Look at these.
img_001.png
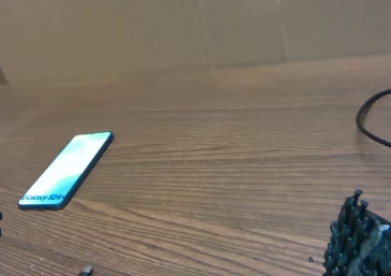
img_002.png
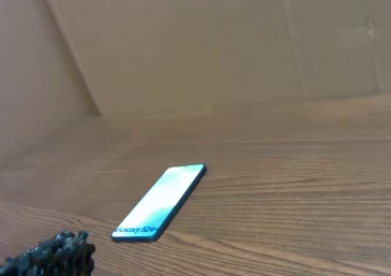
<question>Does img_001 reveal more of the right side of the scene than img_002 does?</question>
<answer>Yes</answer>
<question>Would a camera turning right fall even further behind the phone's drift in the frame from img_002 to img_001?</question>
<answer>Yes</answer>
